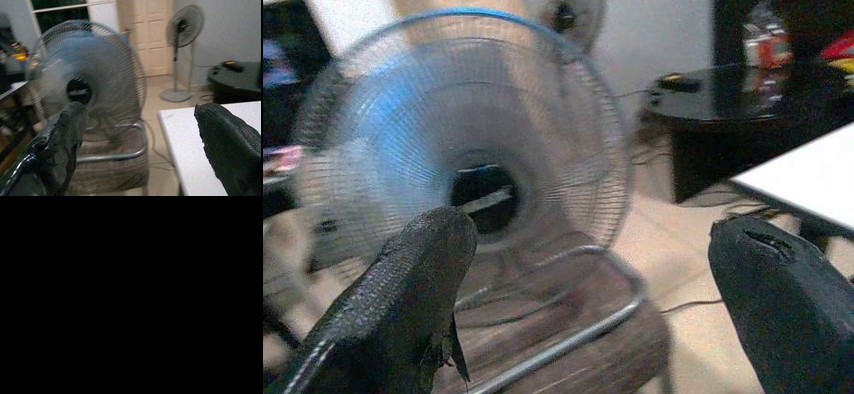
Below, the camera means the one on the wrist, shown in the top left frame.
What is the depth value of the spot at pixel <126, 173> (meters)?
0.573 m
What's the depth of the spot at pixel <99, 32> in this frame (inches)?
19.9 in
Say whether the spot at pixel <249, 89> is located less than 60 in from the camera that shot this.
Yes
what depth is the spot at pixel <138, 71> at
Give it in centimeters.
54.1 cm
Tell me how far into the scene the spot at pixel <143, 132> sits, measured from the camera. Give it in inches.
26.3 in
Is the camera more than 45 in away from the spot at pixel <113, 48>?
No
